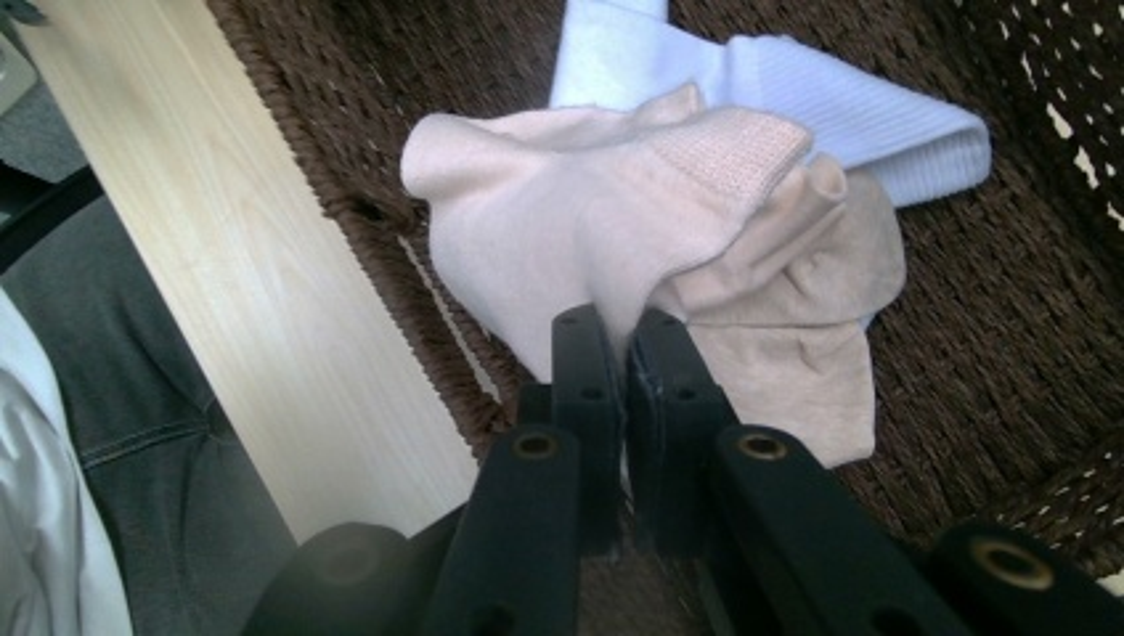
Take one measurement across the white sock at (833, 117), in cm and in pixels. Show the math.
True size: about 19.2 cm
Opposite edges: (561, 40), (989, 162)
Apparent size = sqrt((989 - 561)^2 + (162 - 40)^2) = 445 px
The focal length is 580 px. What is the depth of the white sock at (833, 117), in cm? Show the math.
Depth = focal length * true size / apparent size = 580 * 19.2 / 445 = 25.0 cm
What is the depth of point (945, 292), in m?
0.256
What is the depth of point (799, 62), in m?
0.243
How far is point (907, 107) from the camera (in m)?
0.230
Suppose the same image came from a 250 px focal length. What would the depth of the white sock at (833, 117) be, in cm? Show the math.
Depth = focal length * true size / apparent size = 250 * 19.2 / 445 = 10.8 cm
